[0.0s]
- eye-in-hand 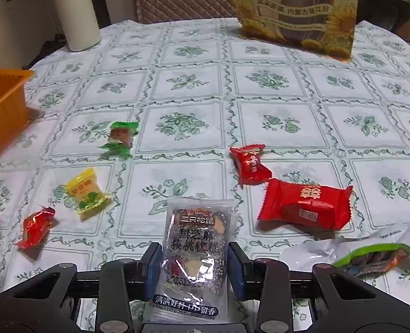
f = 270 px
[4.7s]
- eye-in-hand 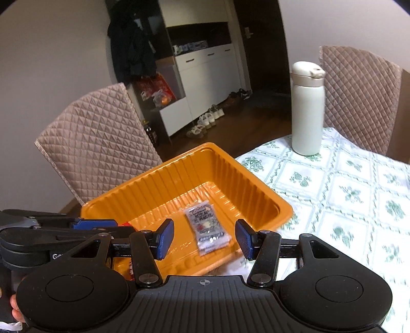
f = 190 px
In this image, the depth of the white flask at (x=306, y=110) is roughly 300 mm.
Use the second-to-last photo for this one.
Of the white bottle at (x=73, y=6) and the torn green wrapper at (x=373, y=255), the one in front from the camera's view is the torn green wrapper.
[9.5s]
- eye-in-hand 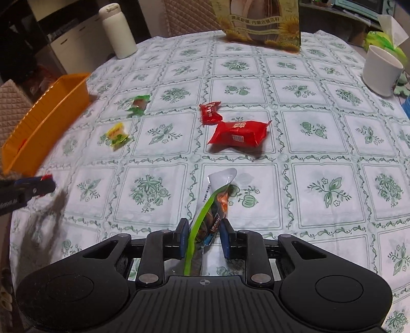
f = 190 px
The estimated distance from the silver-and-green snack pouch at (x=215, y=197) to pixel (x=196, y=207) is 42 mm.
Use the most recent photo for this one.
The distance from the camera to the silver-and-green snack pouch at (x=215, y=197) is 156 mm.
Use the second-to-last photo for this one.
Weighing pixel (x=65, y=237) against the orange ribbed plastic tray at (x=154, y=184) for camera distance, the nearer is pixel (x=65, y=237).
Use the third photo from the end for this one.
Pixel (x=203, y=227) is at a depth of 142 mm.
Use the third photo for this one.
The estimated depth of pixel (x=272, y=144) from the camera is 214 mm.
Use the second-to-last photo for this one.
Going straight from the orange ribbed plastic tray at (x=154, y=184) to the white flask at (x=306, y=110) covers 308 mm.
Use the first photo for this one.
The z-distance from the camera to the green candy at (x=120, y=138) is 250 mm.
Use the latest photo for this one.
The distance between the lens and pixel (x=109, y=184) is 227 mm.
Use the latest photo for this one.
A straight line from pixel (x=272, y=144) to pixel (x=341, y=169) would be 90 mm long.
